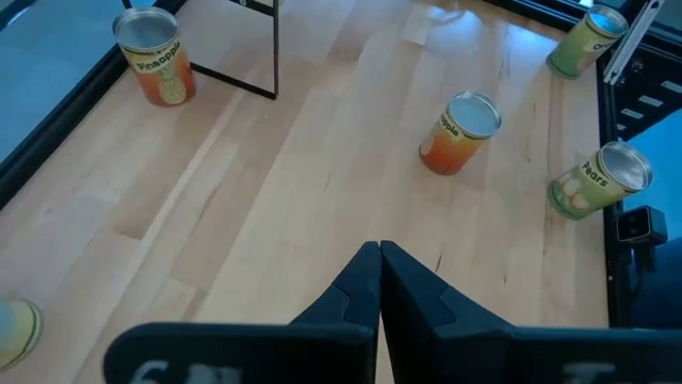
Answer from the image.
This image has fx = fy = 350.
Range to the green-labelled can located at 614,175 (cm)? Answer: 40.9 cm
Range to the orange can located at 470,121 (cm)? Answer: 40.9 cm
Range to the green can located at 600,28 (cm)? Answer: 53.7 cm
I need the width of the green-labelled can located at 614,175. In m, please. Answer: 0.062 m
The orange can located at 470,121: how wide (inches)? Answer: 2.3 in
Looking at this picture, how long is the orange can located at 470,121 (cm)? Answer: 11.5 cm
